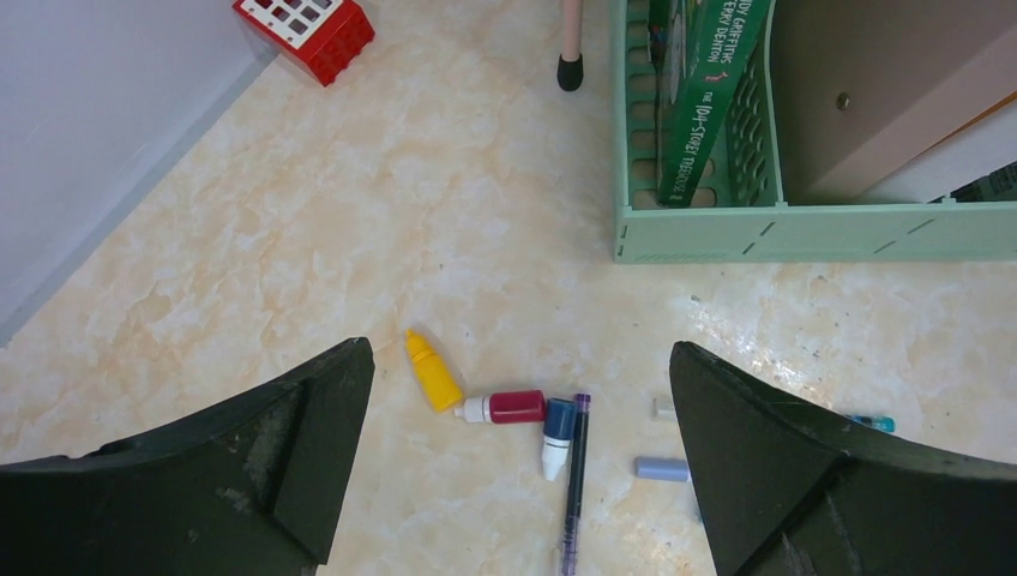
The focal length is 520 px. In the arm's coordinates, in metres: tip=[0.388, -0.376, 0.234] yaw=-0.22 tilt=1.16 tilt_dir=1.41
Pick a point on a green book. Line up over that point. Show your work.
Green book: pixel (715, 27)
Going straight down, the gripper lands at: (560, 403)
Error right in the picture ≈ 0.075 m
Error up in the picture ≈ 0.134 m
Picture right, in the arm's axes = (cos(yaw), sin(yaw)) = (cos(-0.22), sin(-0.22)) = (0.976, -0.218)
Picture up, in the arm's axes = (-sin(yaw), cos(yaw)) = (0.218, 0.976)
Move = error right × picture right + error up × picture up = 0.075 × (0.976, -0.218) + 0.134 × (0.218, 0.976) = (0.102, 0.114) m
New position = tip + move = (0.388, -0.376) + (0.102, 0.114) = (0.490, -0.262) m
Distance to move = √(0.102² + 0.114²) = 0.153 m
Already lined up (within 0.02 m)? 0.153 ≥ 0.02, so no
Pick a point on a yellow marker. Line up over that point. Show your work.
Yellow marker: pixel (443, 393)
Going straight down, the gripper lands at: (560, 403)
Error right in the picture ≈ -0.079 m
Error up in the picture ≈ 0.008 m
Picture right, in the arm's axes = (cos(yaw), sin(yaw)) = (cos(-0.22), sin(-0.22)) = (0.976, -0.218)
Picture up, in the arm's axes = (-sin(yaw), cos(yaw)) = (0.218, 0.976)
Move = error right × picture right + error up × picture up = -0.079 × (0.976, -0.218) + 0.008 × (0.218, 0.976) = (-0.075, 0.025) m
New position = tip + move = (0.388, -0.376) + (-0.075, 0.025) = (0.313, -0.351) m
Distance to move = √((-0.075)² + 0.025²) = 0.079 m
Already lined up (within 0.02 m)? 0.079 ≥ 0.02, so no
